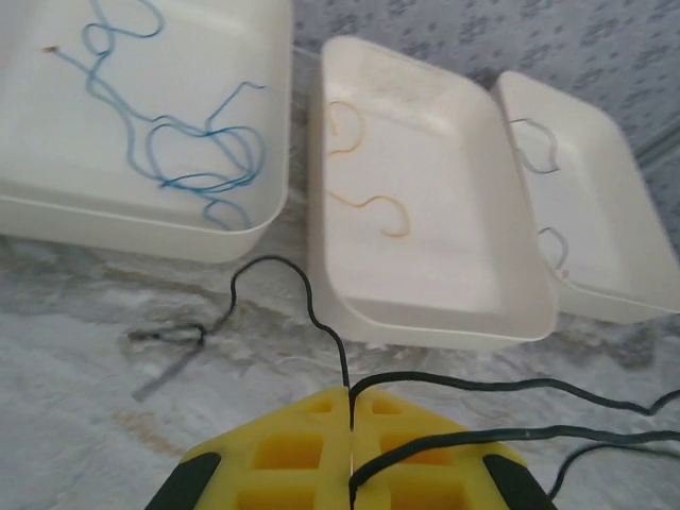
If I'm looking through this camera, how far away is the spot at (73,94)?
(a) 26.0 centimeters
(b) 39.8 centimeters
b
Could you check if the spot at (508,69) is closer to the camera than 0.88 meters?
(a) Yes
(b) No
a
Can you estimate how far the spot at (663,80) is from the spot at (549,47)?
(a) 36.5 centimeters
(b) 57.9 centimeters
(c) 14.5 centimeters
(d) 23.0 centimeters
d
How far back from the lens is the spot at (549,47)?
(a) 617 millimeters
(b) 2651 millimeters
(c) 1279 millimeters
a
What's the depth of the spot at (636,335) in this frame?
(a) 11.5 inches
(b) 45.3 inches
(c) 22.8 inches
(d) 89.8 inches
c
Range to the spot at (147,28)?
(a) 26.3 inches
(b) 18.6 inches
b
